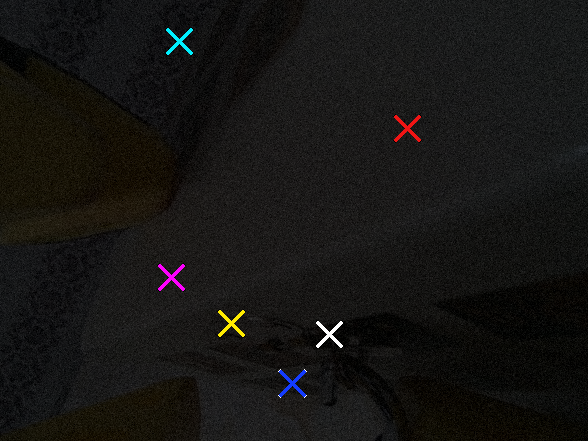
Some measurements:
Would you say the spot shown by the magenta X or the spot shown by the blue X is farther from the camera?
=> The spot shown by the blue X.
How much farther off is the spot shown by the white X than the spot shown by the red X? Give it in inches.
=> 1.3 inches.
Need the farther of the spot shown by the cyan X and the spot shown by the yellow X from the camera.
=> The spot shown by the cyan X.
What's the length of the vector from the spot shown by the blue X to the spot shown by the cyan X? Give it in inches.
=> 26.8 inches.
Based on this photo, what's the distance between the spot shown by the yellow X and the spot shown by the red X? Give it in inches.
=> 2.1 inches.
